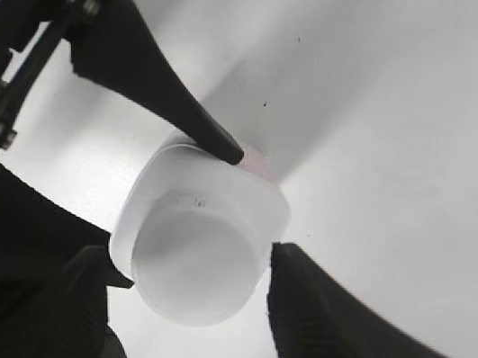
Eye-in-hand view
From the lens, the cap at column 195, row 265 is about 131mm away.
The TCP must translate sideways to align with the cap at column 195, row 265, by 2mm to the right.
